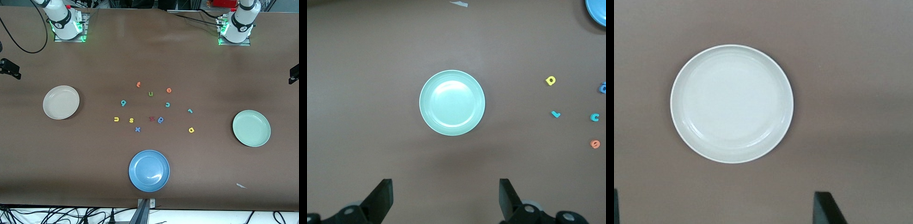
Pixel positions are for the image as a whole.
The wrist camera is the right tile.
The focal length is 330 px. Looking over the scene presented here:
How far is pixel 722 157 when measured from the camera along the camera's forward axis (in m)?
0.567

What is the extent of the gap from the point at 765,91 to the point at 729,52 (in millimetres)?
87

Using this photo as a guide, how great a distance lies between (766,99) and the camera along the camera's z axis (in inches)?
21.78

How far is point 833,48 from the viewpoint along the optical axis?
1.772ft

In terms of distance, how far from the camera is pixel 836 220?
12.7 cm

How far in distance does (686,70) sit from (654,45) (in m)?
0.070

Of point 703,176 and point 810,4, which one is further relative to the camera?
point 703,176

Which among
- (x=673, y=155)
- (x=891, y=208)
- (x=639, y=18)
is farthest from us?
(x=891, y=208)

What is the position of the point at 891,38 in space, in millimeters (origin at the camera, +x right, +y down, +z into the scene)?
(206, -120, 539)

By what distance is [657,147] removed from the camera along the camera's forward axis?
57.7 centimetres

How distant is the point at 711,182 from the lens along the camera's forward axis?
0.598 m

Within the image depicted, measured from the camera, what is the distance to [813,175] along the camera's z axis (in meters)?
0.599

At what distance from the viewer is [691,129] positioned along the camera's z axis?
0.559m

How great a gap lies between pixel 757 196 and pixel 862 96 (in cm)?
25.3

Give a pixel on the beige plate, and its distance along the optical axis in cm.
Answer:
(732,104), 55.5 cm

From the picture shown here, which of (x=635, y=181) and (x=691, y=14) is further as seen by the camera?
(x=635, y=181)

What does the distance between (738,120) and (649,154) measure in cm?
16.9

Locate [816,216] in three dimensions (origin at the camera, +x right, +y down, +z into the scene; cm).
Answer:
(2.3, 4.5, 15.2)
